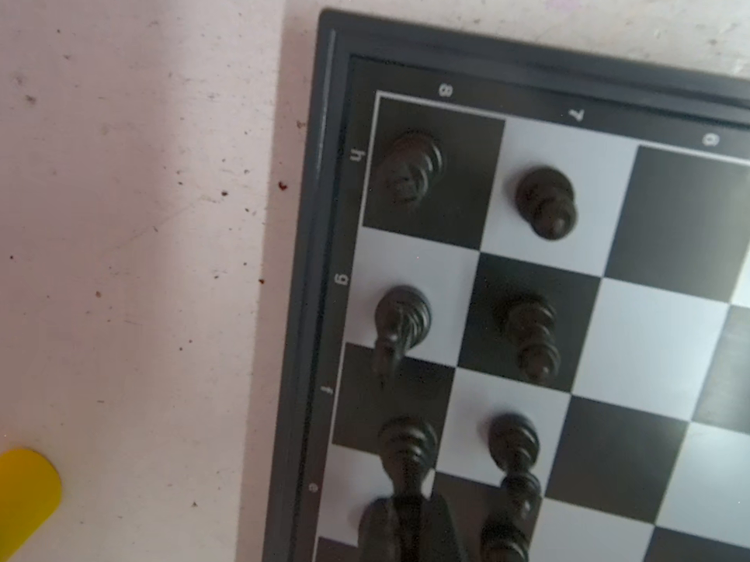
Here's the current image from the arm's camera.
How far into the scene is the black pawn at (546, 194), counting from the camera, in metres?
about 0.107 m

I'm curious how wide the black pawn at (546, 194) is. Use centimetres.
about 1.1 cm

